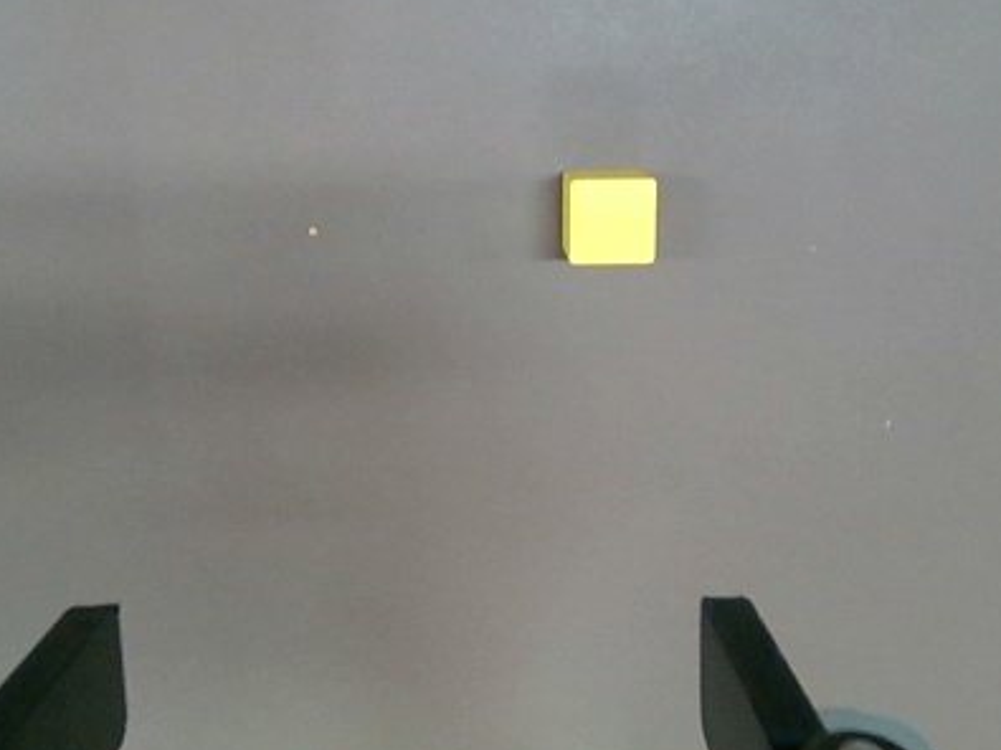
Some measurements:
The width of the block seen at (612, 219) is 0.055m.
